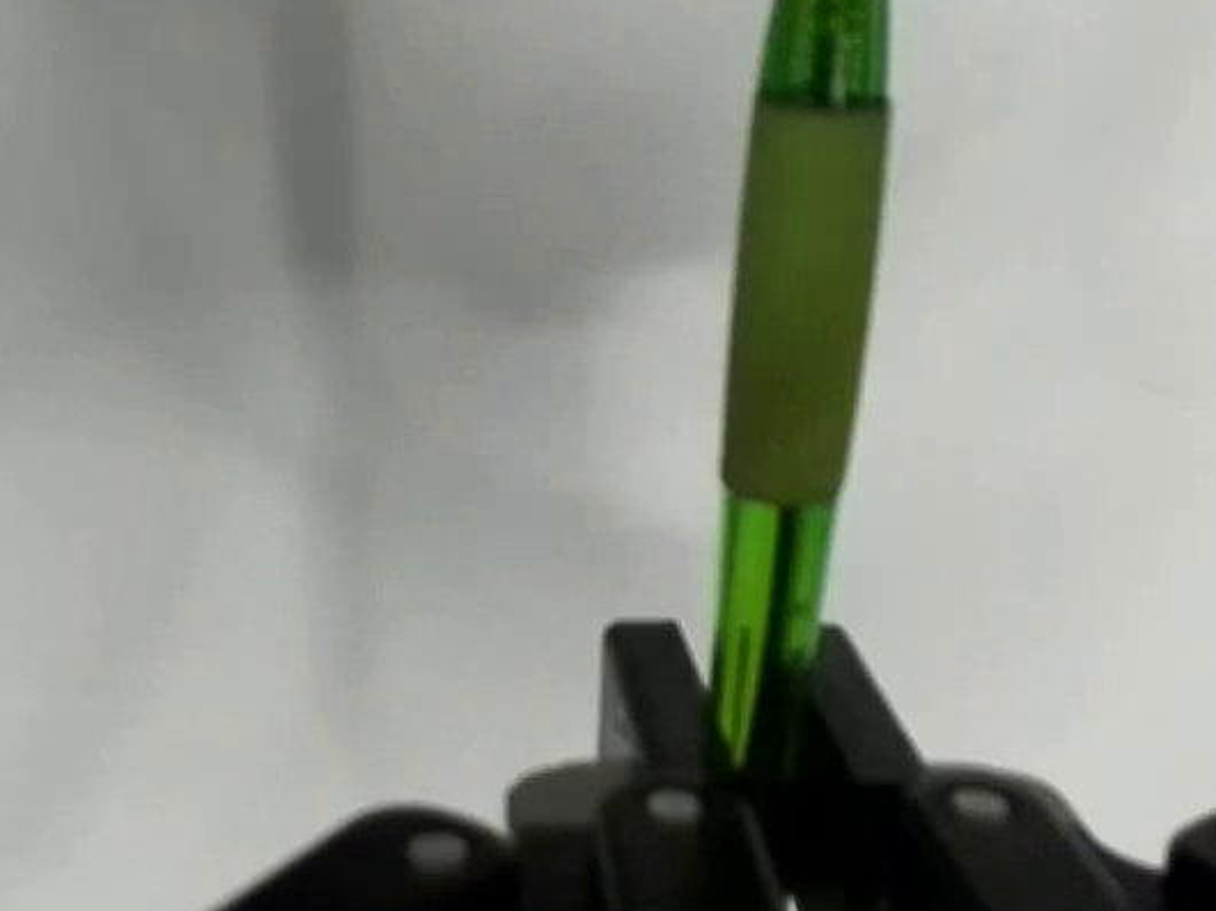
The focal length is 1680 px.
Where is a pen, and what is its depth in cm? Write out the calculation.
Pixel: (817, 113)
Opposite edges: (732, 305), (866, 320)
Apparent size = sqrt((866 - 732)^2 + (320 - 305)^2) = 135 px
Actual size: about 1.0 cm
Distance from the camera = focal length * actual size / apparent size = 1680 * 1.0 / 135 = 12.4 cm
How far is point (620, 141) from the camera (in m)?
0.253
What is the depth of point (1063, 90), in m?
0.249
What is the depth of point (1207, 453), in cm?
27.3
